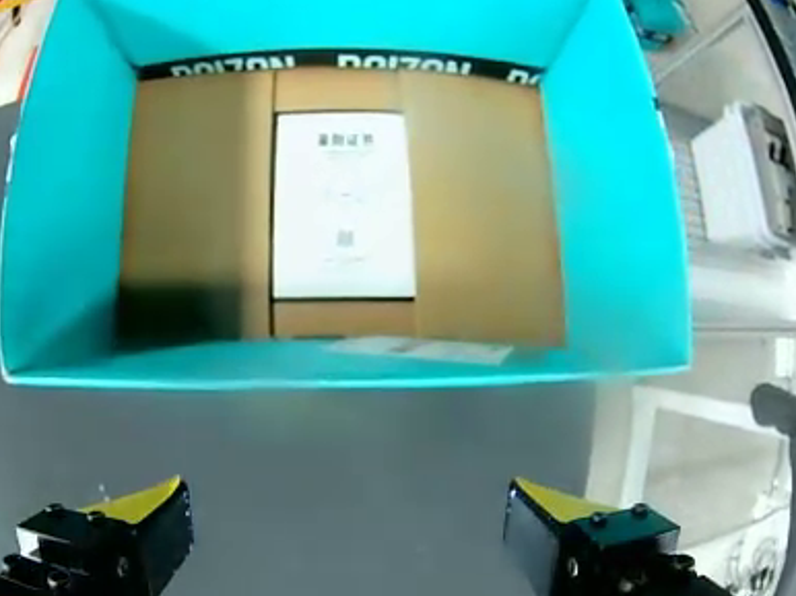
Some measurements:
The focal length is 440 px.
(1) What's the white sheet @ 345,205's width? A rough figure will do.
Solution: Approximately 0.11 metres.
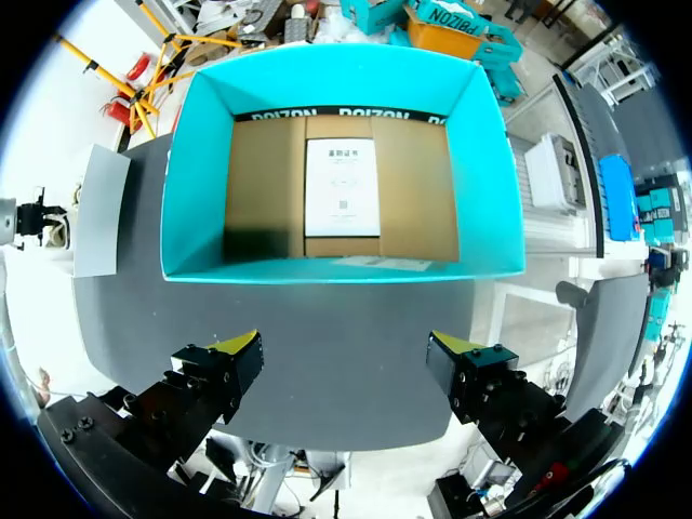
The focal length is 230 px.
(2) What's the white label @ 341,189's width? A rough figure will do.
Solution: Approximately 0.11 metres.
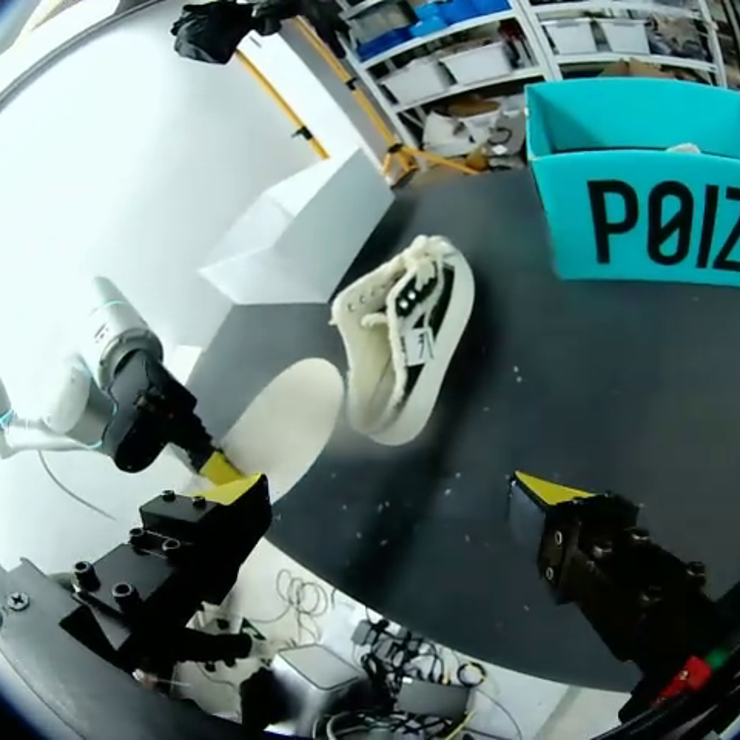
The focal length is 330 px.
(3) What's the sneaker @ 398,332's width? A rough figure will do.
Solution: Approximately 0.14 metres.
